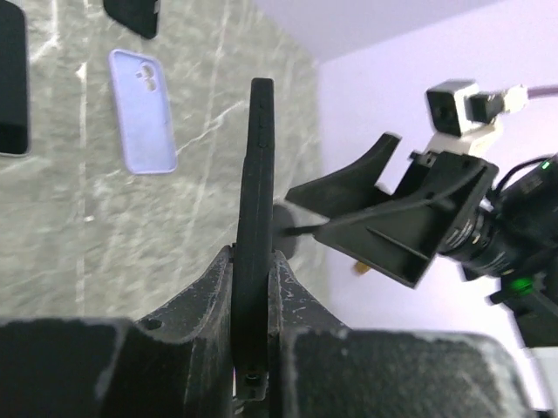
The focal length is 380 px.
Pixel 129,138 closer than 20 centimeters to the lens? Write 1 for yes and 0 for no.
0
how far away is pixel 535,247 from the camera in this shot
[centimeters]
roughly 32.1 centimeters
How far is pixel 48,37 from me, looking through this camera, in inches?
roughly 15.1 inches
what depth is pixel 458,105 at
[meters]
roughly 0.294 meters
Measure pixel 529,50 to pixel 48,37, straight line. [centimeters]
roughly 82.8 centimeters
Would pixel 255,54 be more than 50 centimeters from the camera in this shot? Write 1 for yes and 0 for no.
1
